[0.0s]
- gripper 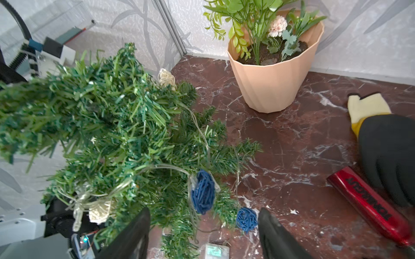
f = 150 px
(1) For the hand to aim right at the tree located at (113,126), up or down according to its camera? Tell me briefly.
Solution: Direction: up.
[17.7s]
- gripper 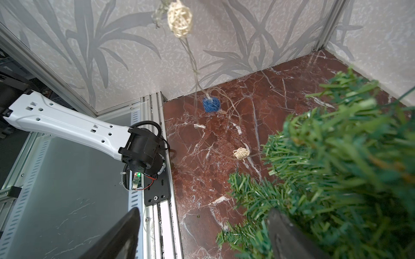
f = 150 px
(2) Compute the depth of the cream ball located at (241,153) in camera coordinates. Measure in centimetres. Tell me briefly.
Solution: Estimated at 42.6 centimeters.
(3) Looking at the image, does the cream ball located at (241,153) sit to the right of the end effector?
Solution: Yes.
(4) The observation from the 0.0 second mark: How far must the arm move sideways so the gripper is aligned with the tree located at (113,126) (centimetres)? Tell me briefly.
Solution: Should be 9.7 centimeters left.
